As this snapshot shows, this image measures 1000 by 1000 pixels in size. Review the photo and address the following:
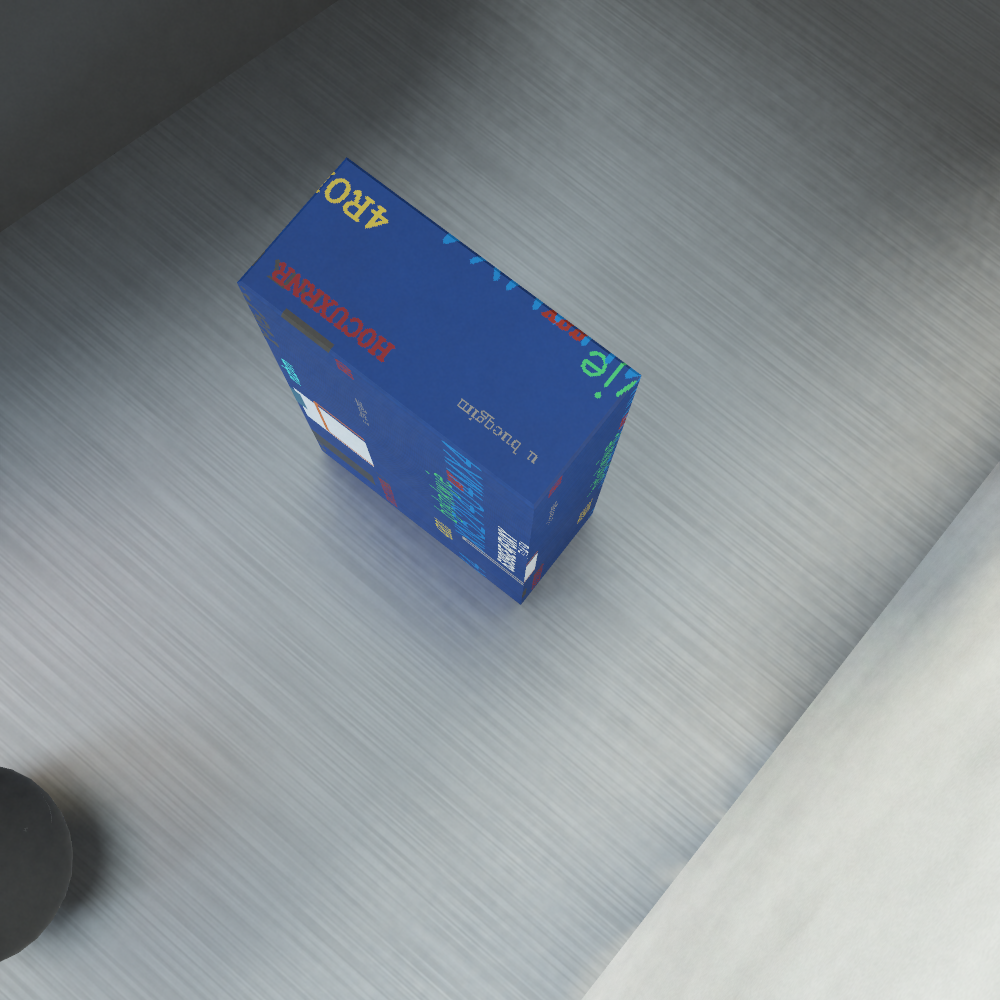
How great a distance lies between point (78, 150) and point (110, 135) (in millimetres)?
13

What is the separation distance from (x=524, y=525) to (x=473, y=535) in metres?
0.070

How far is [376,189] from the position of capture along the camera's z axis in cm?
31.0

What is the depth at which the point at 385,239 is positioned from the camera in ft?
1.009

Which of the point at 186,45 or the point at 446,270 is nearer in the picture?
the point at 446,270

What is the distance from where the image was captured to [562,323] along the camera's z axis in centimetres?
30.4

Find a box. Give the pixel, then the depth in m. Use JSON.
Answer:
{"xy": [439, 378], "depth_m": 0.301}

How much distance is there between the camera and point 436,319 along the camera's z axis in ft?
0.996

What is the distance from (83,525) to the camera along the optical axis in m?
0.453

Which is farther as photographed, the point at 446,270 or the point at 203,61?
the point at 203,61

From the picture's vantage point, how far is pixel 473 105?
48.5cm

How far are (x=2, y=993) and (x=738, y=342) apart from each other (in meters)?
0.318

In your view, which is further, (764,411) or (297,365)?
(764,411)

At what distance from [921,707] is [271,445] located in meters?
0.241

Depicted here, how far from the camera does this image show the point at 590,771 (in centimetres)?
43.6

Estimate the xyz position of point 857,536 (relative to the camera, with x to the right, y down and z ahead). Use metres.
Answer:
(0.119, 0.012, 0.453)

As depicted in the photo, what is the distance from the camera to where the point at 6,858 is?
1.245 feet

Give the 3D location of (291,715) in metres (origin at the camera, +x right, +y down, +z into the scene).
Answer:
(-0.068, 0.070, 0.440)
